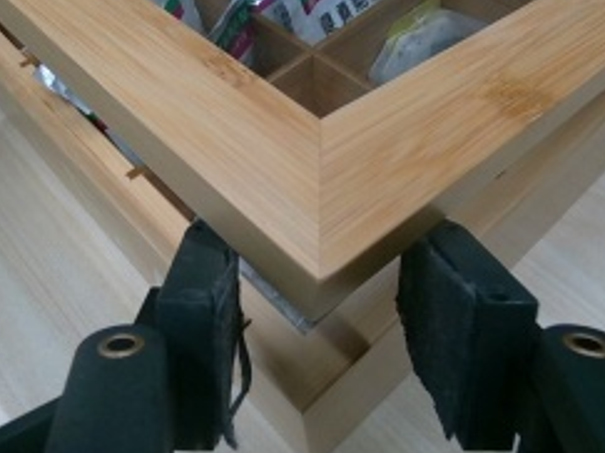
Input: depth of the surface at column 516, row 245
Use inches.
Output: It's roughly 7.3 inches from the lens.
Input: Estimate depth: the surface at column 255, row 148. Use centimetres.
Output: Close to 8.2 centimetres.
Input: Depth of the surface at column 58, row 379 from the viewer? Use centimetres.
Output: The depth is 19.5 centimetres.
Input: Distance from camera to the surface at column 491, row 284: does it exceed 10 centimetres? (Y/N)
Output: N
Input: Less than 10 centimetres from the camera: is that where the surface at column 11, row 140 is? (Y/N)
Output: N
